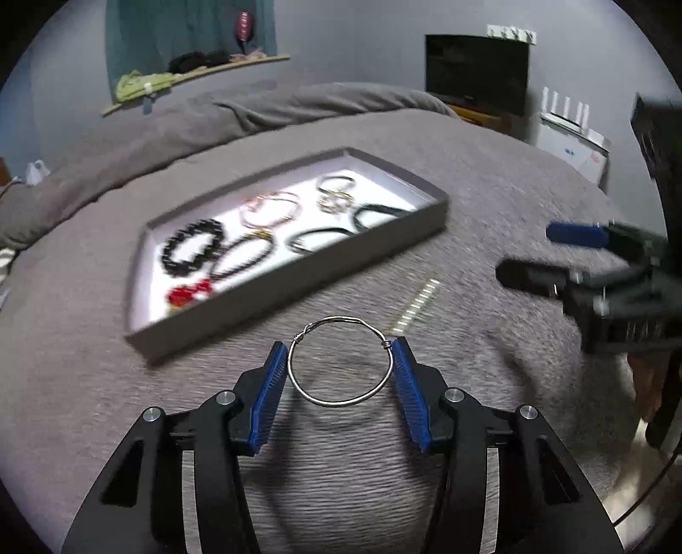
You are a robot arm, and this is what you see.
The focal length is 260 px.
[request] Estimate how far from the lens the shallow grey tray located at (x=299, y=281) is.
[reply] The camera is 185 millimetres from the shallow grey tray located at (x=299, y=281).
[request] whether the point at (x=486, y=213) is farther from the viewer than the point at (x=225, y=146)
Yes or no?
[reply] No.
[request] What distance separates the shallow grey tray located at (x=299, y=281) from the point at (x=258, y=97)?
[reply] Looks like 707 millimetres.
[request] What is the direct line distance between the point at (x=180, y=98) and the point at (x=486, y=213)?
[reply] Somewhere around 2277 millimetres.
